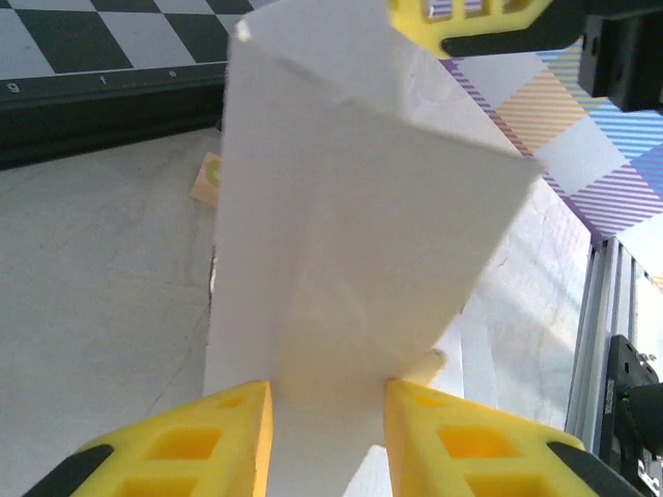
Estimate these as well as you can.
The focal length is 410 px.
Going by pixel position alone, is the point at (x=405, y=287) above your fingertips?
Yes.
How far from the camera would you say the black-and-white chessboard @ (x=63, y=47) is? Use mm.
202 mm.
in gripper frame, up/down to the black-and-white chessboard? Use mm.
75 mm up.
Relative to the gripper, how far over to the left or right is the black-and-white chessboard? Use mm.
132 mm to the left.
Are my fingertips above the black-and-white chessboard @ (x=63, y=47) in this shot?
No.
